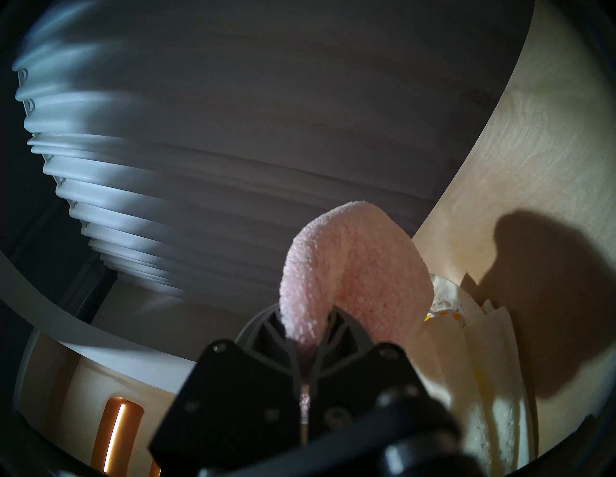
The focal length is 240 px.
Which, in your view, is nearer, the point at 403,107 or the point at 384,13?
the point at 384,13

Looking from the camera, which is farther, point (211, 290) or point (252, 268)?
point (211, 290)

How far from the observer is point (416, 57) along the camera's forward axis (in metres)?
0.618

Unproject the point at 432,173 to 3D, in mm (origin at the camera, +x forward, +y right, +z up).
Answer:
(897, 513, 254)

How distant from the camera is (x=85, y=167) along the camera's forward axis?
3.865ft

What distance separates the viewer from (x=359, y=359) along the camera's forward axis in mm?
71

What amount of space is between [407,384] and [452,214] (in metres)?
0.322

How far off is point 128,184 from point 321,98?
1.170 metres

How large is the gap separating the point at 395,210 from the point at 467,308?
2.916 ft

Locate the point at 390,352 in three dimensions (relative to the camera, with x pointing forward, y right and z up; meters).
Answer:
(0.074, 0.028, -0.038)

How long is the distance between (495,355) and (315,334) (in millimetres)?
183

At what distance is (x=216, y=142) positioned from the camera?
956 mm

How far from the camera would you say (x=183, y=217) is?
1340 millimetres

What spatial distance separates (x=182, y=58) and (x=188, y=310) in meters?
2.213

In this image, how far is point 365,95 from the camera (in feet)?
2.406

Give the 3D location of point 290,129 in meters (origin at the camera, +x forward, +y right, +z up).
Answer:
(0.866, -0.053, 0.407)

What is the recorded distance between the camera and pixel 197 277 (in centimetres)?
186.6

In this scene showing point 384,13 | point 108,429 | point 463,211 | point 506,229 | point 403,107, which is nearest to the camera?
point 506,229

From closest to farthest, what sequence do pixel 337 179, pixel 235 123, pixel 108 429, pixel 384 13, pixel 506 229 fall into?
pixel 506 229 → pixel 384 13 → pixel 235 123 → pixel 337 179 → pixel 108 429

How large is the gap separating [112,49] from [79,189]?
1112mm

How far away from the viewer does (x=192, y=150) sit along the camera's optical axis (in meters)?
1.002

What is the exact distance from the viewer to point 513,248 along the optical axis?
200mm

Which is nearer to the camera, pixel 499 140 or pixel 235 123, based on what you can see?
pixel 499 140
